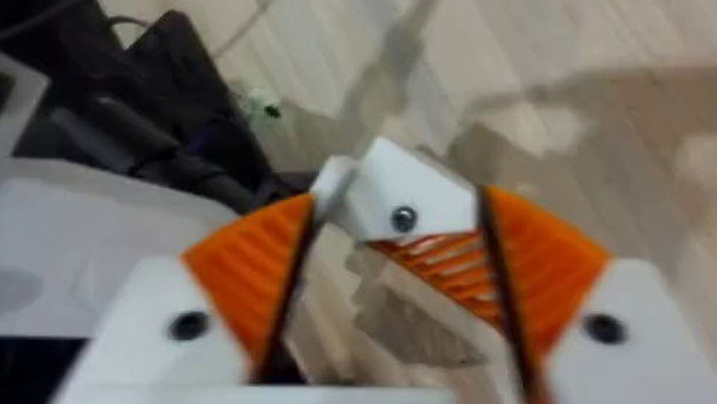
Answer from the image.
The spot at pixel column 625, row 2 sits 30 cm from the camera.
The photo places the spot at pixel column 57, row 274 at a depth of 18 cm.
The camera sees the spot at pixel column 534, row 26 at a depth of 33 cm.
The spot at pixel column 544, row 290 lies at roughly 12 cm from the camera.
